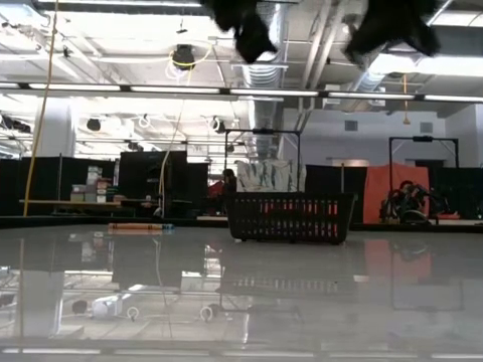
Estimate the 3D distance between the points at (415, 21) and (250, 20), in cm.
21.1
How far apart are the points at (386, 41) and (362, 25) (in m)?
0.04
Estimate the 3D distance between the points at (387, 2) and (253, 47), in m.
0.20
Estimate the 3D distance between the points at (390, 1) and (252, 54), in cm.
26.9
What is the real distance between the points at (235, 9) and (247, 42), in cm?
5.9
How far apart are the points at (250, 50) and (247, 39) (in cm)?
1.7
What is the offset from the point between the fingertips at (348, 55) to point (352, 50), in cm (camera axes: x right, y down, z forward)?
0.3, -0.3, -0.9
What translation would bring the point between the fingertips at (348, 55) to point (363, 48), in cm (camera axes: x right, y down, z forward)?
1.6, -0.4, -1.1
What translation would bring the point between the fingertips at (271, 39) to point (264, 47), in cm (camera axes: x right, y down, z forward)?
-1.0, 0.1, 2.5
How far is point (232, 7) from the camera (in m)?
0.45
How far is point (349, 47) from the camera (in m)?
0.41
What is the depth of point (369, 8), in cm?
38.8
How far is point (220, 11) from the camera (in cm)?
44.3
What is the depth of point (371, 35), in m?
0.39
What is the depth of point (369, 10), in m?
0.39
